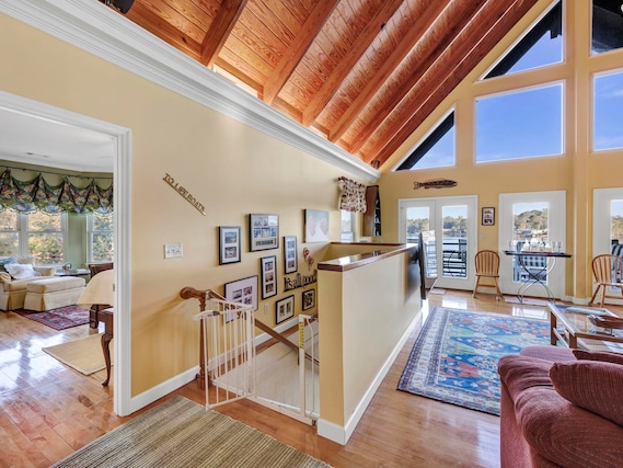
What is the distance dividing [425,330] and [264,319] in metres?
2.16

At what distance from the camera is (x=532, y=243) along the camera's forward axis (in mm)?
5601

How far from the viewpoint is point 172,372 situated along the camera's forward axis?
246 centimetres

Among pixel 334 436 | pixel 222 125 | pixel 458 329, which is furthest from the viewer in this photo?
pixel 458 329

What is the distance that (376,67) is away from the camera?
435 cm

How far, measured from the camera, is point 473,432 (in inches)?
79.6

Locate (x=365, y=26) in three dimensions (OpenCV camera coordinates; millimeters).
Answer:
(642, -2513, 3556)

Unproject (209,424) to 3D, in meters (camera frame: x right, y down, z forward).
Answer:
(-0.72, 1.33, 2.02)

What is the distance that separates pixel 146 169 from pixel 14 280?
15.6 ft

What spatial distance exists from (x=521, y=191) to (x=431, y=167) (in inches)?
69.1

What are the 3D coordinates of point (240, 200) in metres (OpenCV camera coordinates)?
(-0.79, -0.38, 3.20)

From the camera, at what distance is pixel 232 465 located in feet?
5.53

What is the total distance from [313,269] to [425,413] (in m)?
2.76

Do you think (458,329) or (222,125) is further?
(458,329)

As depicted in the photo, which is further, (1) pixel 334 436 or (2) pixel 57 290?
(2) pixel 57 290

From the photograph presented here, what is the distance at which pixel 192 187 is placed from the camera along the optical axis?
262cm

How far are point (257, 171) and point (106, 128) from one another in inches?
65.7

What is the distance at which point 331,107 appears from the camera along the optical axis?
4.72 meters

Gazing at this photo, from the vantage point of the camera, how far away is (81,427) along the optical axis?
197 cm

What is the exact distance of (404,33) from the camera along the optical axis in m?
4.01

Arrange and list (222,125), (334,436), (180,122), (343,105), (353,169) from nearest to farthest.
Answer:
(334,436) → (180,122) → (222,125) → (343,105) → (353,169)

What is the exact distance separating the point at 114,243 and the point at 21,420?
140cm
